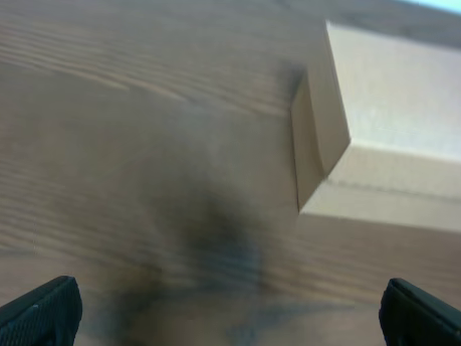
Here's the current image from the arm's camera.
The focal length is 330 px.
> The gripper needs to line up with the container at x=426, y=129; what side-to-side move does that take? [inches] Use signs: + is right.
5.4
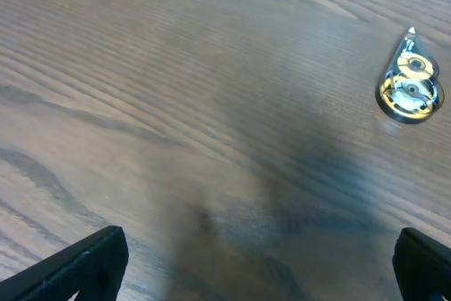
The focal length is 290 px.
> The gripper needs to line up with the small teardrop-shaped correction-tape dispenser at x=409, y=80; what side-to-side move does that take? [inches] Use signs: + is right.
4.6
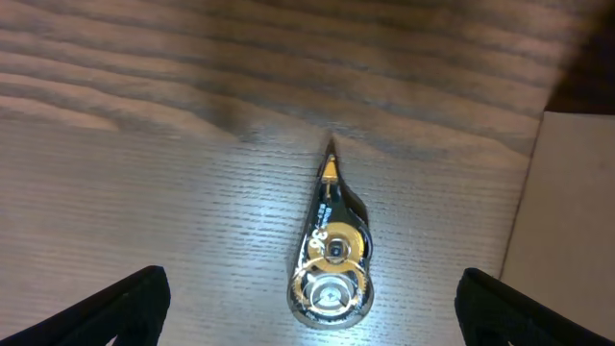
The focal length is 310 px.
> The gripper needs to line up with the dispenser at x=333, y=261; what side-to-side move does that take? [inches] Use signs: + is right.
0.5
